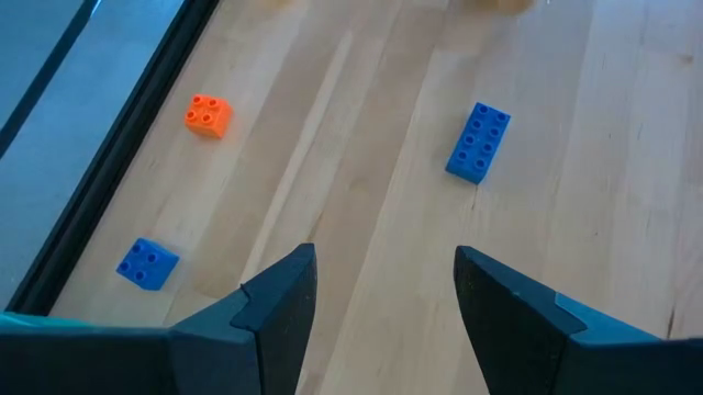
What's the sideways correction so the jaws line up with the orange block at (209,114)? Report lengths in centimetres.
left by 14.5cm
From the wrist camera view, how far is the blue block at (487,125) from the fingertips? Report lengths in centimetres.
23.9cm
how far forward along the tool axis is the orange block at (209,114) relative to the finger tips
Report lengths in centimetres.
23.8cm
